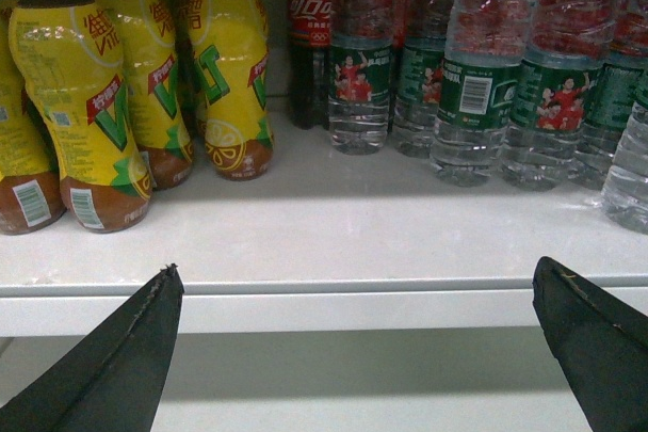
### How far in front of the end effector tip, along its axis, is the close bottle at pixel x=488, y=29 in cm?
28.1 cm

### Sideways, where's the close bottle at pixel x=488, y=29 compared to the fingertips in cm?
right by 13.1 cm

